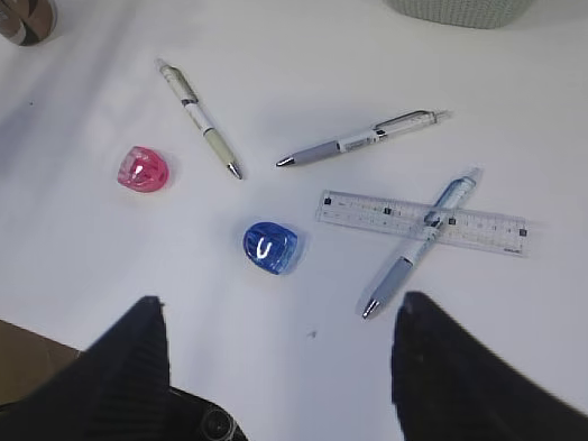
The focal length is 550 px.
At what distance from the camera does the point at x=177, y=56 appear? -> 51.9 cm.
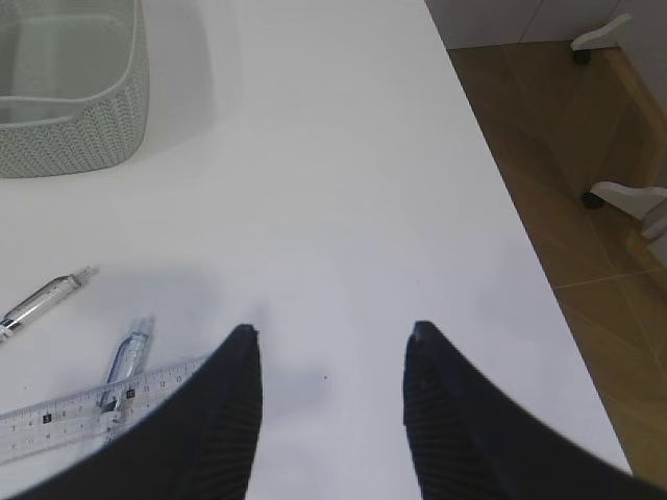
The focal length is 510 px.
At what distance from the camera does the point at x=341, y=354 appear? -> 35.7 cm.
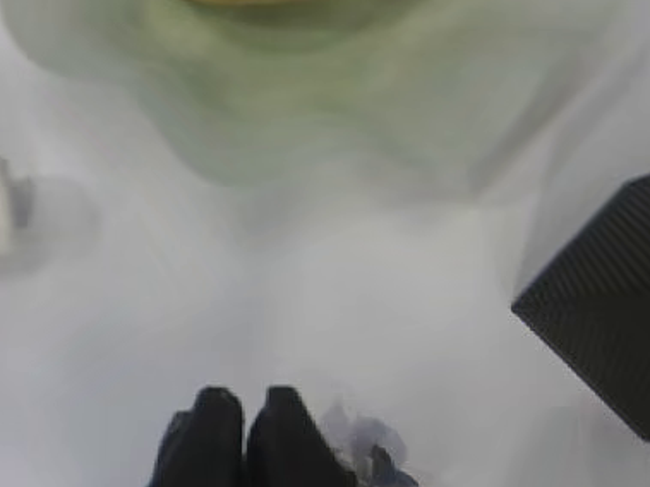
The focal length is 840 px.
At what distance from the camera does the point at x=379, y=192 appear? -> 31.6 cm.
